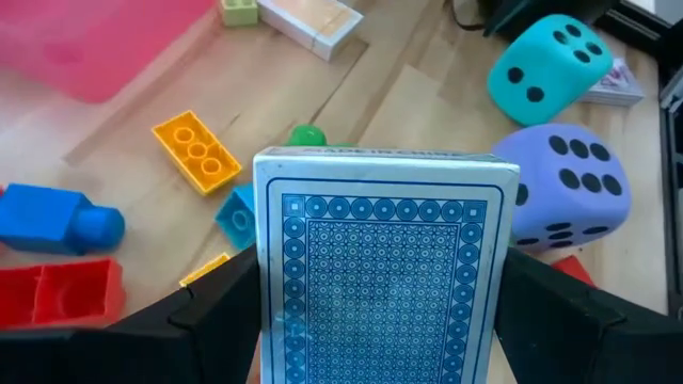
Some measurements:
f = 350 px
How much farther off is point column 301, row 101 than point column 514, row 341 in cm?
It's 23.0 cm deeper.
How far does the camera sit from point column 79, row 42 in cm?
Its depth is about 21.7 cm.
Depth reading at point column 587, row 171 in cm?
Maybe 24.8 cm.
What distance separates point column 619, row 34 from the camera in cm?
Looks like 50.8 cm.
